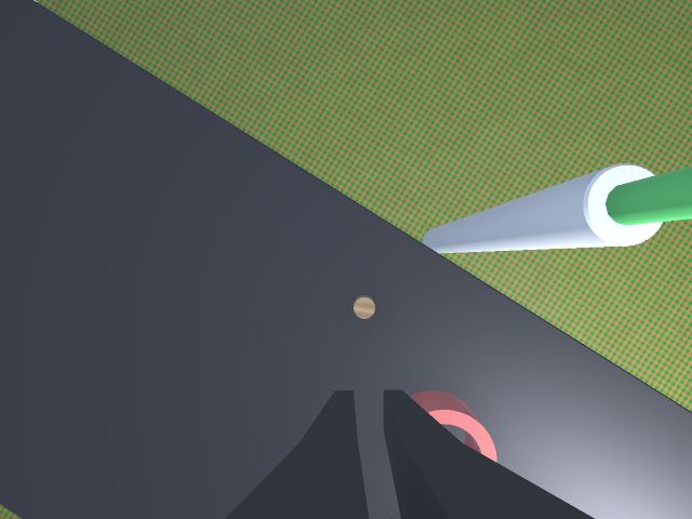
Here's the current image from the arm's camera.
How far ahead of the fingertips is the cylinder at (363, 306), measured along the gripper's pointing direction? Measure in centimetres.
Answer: 22.2 cm.
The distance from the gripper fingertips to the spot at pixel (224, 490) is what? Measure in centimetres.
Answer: Around 35.8 cm, I'd say.
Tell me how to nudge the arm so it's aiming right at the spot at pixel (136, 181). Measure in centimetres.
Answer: Move 25.3 cm to the left and 15.0 cm up.
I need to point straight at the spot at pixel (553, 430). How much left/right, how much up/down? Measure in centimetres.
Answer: Move the gripper 23.1 cm to the right and 13.9 cm down.
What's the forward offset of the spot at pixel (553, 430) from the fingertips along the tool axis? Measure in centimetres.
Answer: Approx. 23.6 cm.
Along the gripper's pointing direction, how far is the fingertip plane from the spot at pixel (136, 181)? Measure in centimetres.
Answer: Roughly 25.0 cm ahead of the tips.
